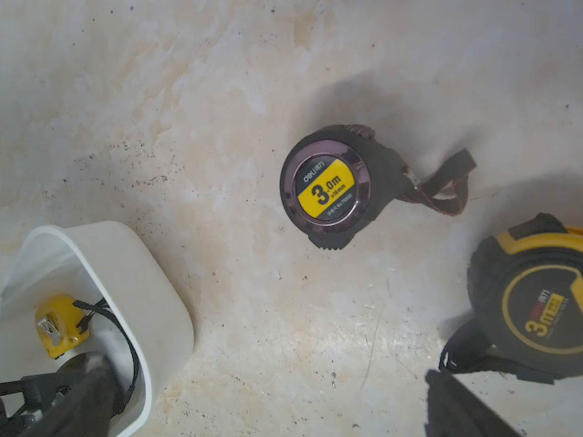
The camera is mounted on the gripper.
Need to align with the round black tape measure at (x=326, y=186): what's my horizontal and vertical correction? Answer in a sentence.

The gripper is lined up with the round black tape measure at (x=326, y=186) once it moves 27 mm to the right and 10 mm up.

Tell me the sideways offset of the black-and-yellow tape measure at (x=554, y=301) relative to the end effector. Answer in a sentence.

Measured sideways from the fingers, the position of the black-and-yellow tape measure at (x=554, y=301) is 121 mm to the right.

What's the range from the camera to the black-and-yellow tape measure at (x=554, y=301)? Answer in a sentence.

Measured from the camera, the black-and-yellow tape measure at (x=554, y=301) is 144 mm away.

What's the forward offset of the round black tape measure at (x=326, y=186) from the fingertips along the tool axis? Answer in a sentence.

Measured along the approach axis, the fingertips are short of the round black tape measure at (x=326, y=186) by 96 mm.

